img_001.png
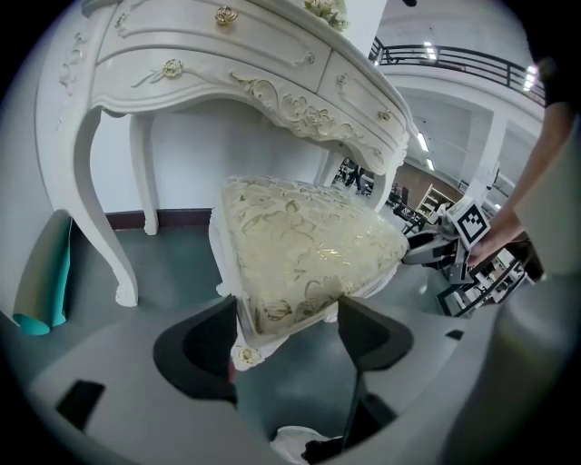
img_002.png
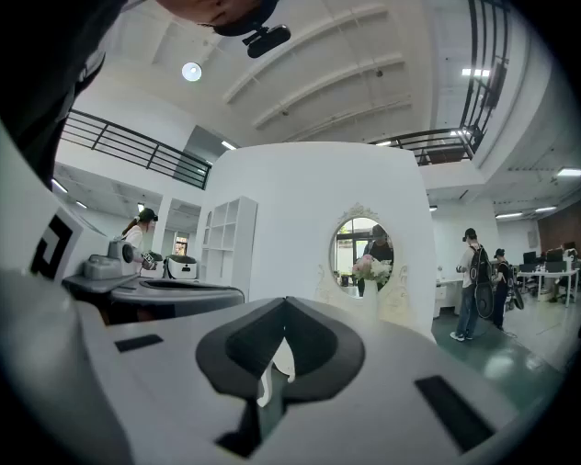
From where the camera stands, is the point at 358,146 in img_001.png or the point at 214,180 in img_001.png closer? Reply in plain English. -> The nearer one is the point at 358,146 in img_001.png.
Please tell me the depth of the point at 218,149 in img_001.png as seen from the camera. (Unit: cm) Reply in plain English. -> It's 50.6 cm away.
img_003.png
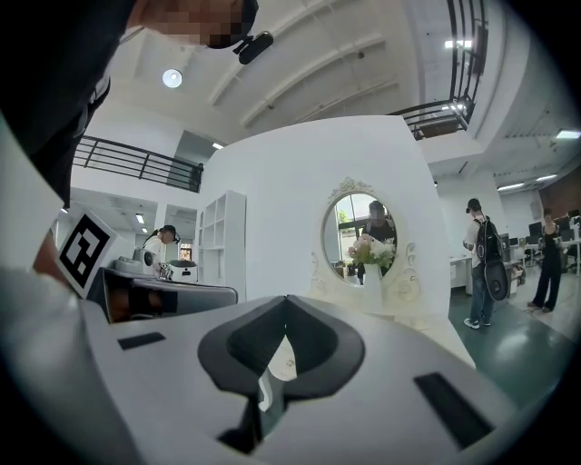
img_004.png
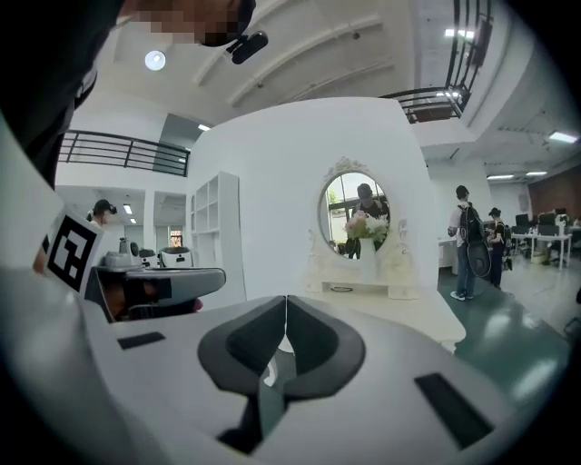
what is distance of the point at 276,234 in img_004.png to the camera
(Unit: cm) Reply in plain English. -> 112.3 cm.
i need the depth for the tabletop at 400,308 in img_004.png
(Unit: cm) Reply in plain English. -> Close to 46.3 cm.
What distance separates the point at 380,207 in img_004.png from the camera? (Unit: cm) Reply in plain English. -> It's 69.2 cm away.
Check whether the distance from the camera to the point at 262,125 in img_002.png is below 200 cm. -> no
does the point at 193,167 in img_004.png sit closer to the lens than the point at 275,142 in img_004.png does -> no
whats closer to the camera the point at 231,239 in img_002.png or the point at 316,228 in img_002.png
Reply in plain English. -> The point at 316,228 in img_002.png is the nearer one.
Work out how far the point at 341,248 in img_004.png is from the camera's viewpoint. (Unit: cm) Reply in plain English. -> Estimated at 82.8 cm.
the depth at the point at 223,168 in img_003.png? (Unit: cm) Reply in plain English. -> Approximately 213.9 cm.
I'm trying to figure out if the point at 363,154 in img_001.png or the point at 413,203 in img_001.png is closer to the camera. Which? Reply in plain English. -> The closer one is the point at 363,154 in img_001.png.
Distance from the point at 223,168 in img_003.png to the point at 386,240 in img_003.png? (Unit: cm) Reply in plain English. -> That's roughly 251.0 cm.
